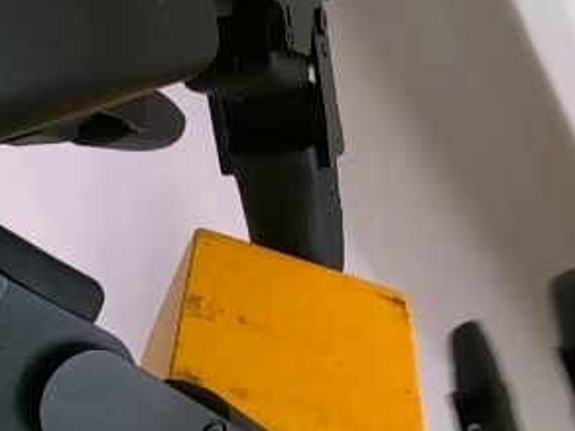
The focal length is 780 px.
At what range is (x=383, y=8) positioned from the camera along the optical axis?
0.439 meters

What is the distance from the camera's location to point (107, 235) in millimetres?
306

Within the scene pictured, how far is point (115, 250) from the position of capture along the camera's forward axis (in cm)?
30.7

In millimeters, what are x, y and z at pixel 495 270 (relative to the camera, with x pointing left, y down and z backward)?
(-143, 39, -573)

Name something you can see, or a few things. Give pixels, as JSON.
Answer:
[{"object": "yellow block", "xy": [312, 382]}]

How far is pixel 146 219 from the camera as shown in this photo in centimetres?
33.0

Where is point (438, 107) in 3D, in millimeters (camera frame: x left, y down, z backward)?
(-87, -64, -482)

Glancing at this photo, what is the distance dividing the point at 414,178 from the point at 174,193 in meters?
0.208

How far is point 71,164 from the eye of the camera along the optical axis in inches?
11.91

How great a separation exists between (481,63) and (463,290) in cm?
17.4

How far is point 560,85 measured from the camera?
0.452 meters

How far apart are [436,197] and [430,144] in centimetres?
4.2

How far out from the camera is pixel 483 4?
1.411 ft

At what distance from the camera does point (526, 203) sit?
0.529 meters
